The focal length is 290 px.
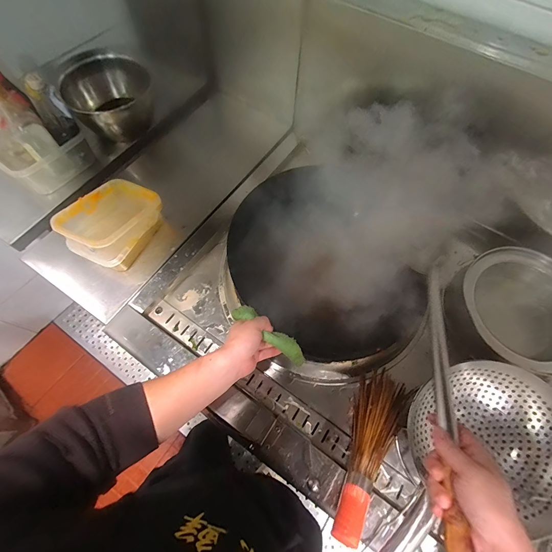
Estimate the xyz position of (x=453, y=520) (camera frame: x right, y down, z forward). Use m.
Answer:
(0.189, 0.260, 0.310)

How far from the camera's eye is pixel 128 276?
728 millimetres

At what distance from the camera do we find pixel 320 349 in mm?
556

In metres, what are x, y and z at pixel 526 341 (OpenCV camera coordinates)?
(0.647, 0.169, 0.751)

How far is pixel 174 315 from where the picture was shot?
72.9 cm

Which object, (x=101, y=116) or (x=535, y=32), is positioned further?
(x=101, y=116)

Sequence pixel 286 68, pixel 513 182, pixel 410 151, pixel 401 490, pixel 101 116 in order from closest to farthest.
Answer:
pixel 410 151, pixel 401 490, pixel 513 182, pixel 101 116, pixel 286 68

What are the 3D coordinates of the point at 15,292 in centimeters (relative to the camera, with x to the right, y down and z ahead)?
(-106.3, 6.6, 118.6)

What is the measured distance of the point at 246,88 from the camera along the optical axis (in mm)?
1000

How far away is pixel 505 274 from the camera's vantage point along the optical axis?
0.767 m

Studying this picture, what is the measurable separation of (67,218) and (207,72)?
67.7cm

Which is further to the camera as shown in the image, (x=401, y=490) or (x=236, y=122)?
(x=236, y=122)

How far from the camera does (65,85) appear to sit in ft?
2.796

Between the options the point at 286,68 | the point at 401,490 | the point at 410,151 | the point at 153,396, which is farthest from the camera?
the point at 286,68

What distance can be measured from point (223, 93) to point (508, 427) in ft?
3.926

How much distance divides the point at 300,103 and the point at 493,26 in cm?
47.4

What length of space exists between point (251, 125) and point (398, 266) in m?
0.769

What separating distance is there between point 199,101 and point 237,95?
0.437 ft

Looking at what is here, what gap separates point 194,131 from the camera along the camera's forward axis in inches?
39.08

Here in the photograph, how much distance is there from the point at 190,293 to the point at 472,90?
72.9 cm

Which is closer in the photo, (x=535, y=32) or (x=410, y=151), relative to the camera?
(x=410, y=151)

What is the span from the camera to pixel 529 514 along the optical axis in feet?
1.634

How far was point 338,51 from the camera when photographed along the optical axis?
784 mm
